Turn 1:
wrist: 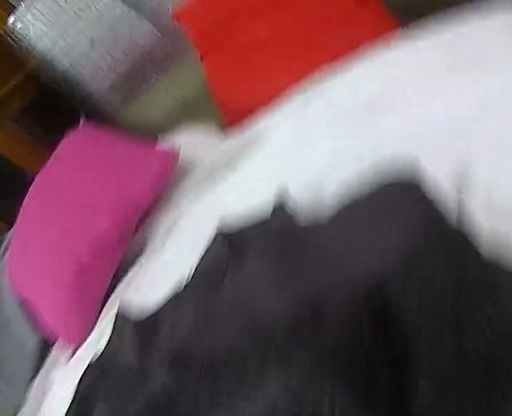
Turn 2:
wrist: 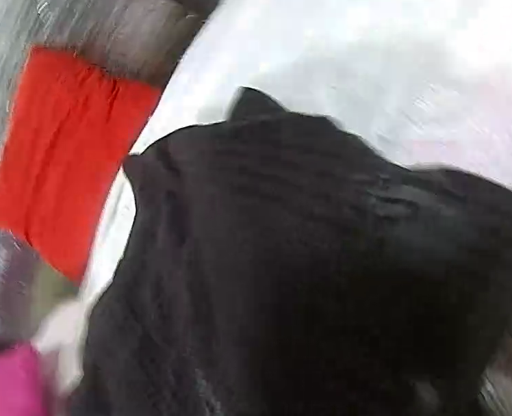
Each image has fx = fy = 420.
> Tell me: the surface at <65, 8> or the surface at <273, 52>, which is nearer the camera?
the surface at <273, 52>
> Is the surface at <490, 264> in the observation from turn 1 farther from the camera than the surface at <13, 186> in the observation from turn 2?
nope
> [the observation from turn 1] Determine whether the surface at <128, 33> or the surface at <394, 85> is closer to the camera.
the surface at <394, 85>
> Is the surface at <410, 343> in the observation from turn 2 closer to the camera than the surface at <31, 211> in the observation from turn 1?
yep
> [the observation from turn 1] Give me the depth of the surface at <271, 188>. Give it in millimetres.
514 millimeters
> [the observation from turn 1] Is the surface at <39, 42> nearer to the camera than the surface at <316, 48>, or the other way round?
the surface at <316, 48>
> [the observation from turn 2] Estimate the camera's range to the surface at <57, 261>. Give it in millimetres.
752 millimeters
